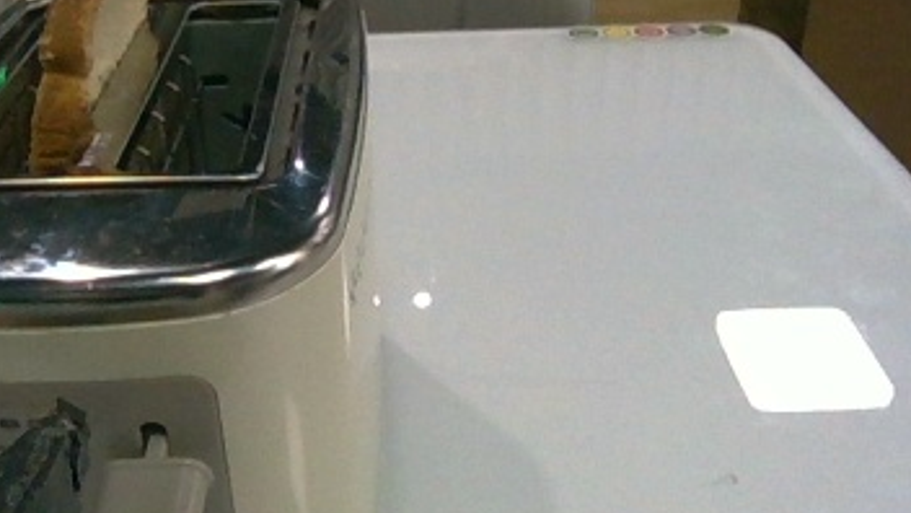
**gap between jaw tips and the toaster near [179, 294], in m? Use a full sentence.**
Measured from the fingertips, the toaster near [179, 294] is 0.160 m away.

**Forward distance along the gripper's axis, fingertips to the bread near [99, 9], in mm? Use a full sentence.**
The remaining forward travel before the fingers are even with the bread near [99, 9] is 239 mm.

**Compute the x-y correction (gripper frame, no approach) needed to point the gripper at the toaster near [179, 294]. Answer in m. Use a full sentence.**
It's 0.057 m left and 0.078 m down in the gripper's frame.

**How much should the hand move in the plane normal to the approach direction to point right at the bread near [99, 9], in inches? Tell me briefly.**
Move the gripper 3.9 in left and 1.8 in down.

